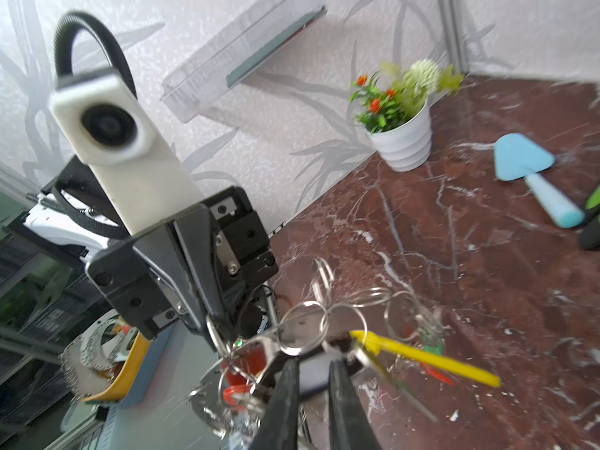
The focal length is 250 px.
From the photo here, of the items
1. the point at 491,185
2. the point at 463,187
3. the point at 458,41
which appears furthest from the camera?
the point at 458,41

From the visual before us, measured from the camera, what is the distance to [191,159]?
2.154 ft

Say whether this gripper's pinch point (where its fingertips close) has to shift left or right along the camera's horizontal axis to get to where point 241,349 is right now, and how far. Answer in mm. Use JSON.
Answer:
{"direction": "left", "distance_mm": 27}

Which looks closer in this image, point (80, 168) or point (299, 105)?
point (80, 168)

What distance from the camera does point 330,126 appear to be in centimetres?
70.4

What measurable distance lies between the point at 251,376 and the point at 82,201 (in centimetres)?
19.8

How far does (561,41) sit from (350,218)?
20.12 inches

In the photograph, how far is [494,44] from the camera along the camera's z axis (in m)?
0.58

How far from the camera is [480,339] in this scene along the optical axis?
1.009ft

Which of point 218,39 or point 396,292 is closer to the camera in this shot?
point 396,292

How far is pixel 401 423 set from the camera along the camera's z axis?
0.30 meters

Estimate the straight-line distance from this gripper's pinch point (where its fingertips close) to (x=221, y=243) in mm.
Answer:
97

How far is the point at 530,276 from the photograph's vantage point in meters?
0.32

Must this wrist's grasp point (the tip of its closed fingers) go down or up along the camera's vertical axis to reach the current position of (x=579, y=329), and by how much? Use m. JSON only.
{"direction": "down", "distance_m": 0.055}

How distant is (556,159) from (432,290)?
0.28m

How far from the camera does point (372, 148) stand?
764mm

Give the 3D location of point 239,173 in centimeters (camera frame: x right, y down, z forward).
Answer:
(-16.4, -13.2, 70.4)

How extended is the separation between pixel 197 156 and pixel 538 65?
0.80m

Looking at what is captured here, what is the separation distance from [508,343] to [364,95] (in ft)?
1.48

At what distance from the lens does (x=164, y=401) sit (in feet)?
1.82

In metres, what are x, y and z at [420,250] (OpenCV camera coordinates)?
(0.208, 0.042, 0.428)

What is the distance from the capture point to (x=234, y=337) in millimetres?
110

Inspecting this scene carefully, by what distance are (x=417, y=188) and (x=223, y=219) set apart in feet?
1.48

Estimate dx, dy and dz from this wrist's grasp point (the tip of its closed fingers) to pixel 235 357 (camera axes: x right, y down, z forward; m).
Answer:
(-0.029, -0.001, 0.009)

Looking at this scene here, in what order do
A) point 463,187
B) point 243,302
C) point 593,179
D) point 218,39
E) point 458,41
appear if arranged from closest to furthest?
1. point 243,302
2. point 593,179
3. point 463,187
4. point 218,39
5. point 458,41

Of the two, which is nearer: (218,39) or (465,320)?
(465,320)

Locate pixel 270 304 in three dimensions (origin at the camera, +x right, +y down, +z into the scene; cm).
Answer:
(-6.3, 16.1, 55.2)
